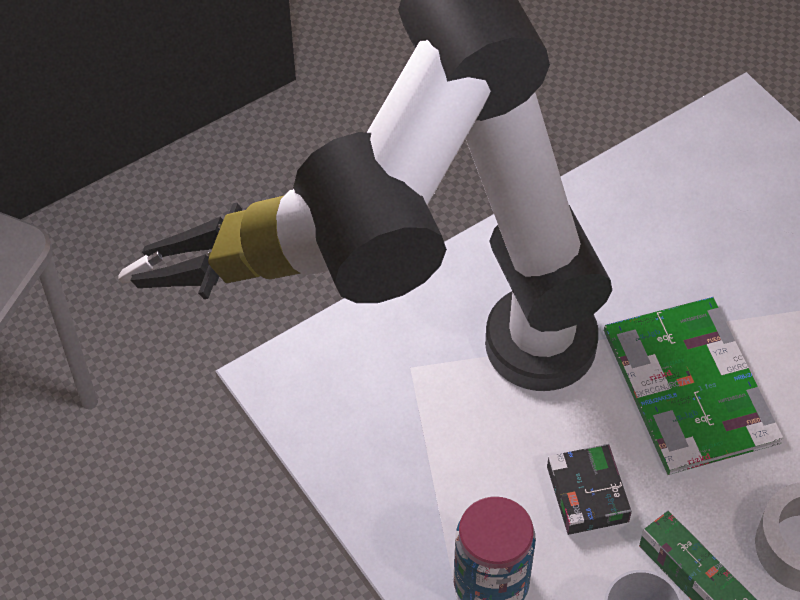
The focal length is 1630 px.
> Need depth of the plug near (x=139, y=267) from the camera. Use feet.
5.0 feet
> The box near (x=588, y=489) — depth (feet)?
5.9 feet
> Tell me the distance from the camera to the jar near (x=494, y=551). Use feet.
5.4 feet
